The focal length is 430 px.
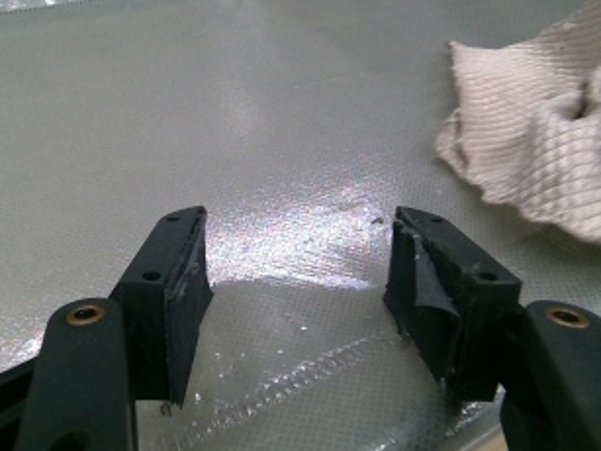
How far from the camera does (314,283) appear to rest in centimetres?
15.5

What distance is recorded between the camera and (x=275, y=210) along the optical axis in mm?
179

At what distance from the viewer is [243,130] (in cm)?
21.7

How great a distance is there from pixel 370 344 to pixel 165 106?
0.17m

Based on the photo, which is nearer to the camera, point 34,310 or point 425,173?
point 34,310

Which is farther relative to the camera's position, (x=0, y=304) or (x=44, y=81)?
(x=44, y=81)

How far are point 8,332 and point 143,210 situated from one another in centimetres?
6.9

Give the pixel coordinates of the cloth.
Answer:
(572,142)

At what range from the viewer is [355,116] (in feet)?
0.76

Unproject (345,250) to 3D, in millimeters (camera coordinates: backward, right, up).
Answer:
(-170, 17, -10)

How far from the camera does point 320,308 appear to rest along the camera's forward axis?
0.14m

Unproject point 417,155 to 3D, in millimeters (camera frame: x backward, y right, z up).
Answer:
(-212, 57, 34)

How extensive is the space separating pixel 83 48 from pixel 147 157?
0.12 metres

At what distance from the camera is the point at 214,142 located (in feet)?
0.69

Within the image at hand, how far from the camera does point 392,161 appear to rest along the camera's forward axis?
0.21 m

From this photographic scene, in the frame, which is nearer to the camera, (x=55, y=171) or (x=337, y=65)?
(x=55, y=171)

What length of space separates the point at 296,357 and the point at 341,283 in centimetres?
4.0

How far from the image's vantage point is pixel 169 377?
0.245 feet
